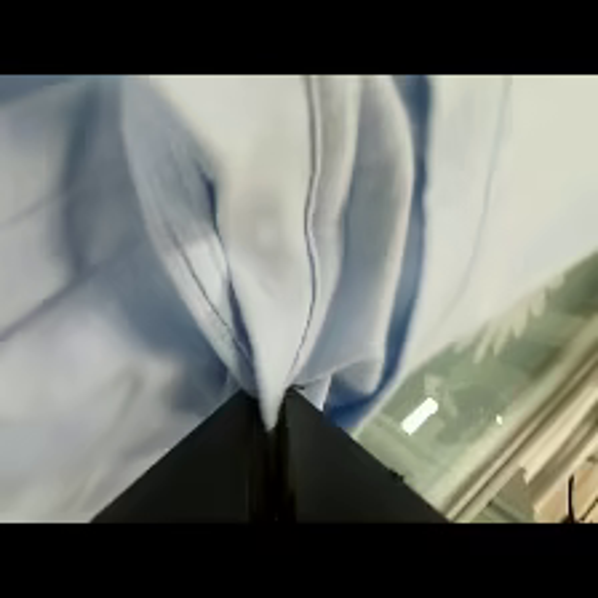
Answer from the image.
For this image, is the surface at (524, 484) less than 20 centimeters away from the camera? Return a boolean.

false

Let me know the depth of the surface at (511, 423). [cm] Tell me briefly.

In camera coordinates, the surface at (511, 423) has a depth of 45.2 centimeters.

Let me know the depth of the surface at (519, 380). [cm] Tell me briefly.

From the viewpoint of this photo, the surface at (519, 380) is 42.0 centimeters away.

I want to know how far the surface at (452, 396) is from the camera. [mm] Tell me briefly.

The range from the camera to the surface at (452, 396) is 361 millimeters.

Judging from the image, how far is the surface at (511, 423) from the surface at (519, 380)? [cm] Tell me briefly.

The distance from the surface at (511, 423) to the surface at (519, 380) is 4.6 centimeters.

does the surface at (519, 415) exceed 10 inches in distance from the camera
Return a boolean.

true

